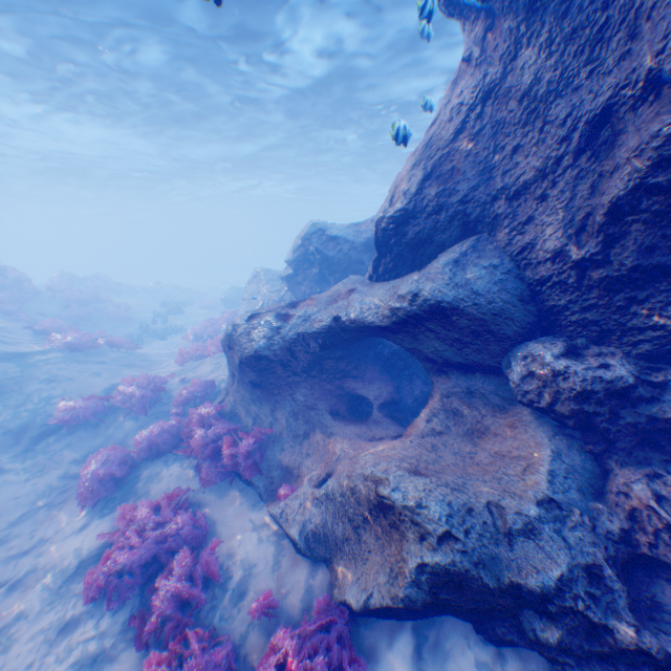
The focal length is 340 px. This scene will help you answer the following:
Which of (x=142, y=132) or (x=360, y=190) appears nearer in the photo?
(x=142, y=132)

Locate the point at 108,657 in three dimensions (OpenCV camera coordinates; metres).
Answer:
(-3.32, 4.71, 4.91)

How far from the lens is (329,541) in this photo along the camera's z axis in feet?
17.8

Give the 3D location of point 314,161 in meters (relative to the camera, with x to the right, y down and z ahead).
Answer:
(-2.04, -16.49, 31.88)

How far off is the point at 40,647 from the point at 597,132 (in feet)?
35.0

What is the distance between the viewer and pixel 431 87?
18031 mm

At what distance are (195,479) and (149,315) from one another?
20.9m

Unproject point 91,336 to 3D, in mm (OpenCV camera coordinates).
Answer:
(-10013, 22, 13781)

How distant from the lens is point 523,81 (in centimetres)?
478

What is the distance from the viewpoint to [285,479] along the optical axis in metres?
7.04

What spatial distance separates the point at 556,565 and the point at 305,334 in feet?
17.7

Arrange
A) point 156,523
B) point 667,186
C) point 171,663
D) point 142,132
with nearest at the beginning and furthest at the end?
point 667,186 < point 171,663 < point 156,523 < point 142,132

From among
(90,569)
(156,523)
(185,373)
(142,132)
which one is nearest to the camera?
(90,569)

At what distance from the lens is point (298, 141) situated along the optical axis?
85.1 ft

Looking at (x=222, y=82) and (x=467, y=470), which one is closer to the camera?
(x=467, y=470)

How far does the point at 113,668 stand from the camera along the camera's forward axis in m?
4.78

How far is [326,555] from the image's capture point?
5441 millimetres

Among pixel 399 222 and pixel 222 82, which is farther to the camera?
pixel 222 82

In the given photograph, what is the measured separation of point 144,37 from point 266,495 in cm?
1766

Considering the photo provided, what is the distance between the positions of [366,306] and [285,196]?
48.7 meters

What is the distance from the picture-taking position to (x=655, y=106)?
3451 mm

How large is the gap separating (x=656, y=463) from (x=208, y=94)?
2309cm

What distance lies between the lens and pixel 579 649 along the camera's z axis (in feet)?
11.4
